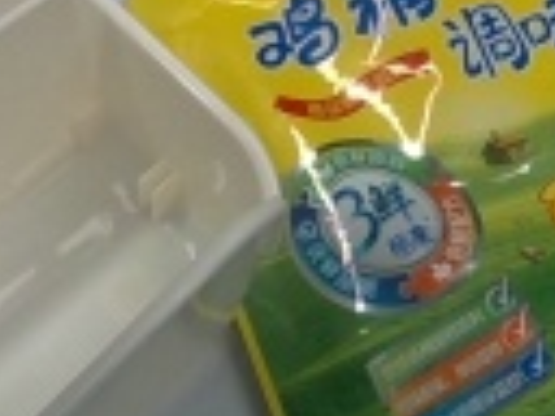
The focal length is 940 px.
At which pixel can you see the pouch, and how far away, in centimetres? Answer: (444,223), 20.8 cm
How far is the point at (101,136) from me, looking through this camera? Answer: 21.4 cm
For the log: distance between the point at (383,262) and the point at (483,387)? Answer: 3.1 cm
